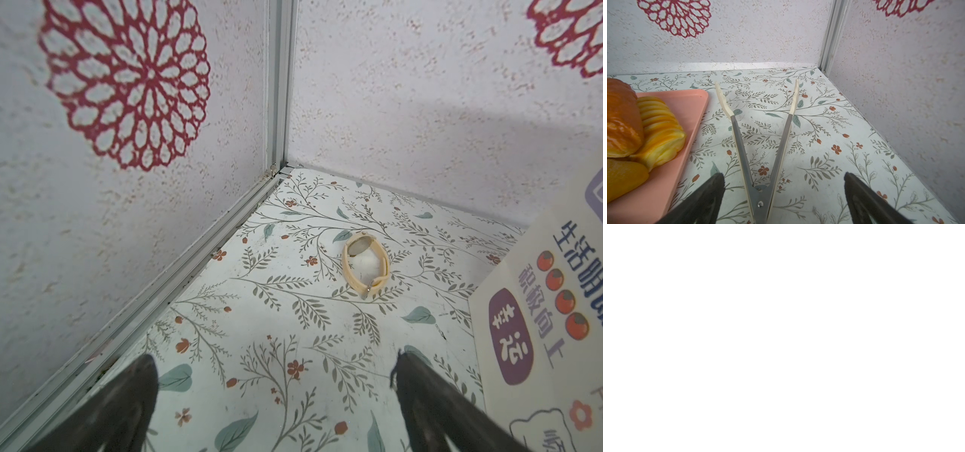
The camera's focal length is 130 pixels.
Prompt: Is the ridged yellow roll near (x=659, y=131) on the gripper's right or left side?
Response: I'd say left.

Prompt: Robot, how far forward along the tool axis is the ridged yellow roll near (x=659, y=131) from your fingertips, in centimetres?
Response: Approx. 8.0 centimetres.

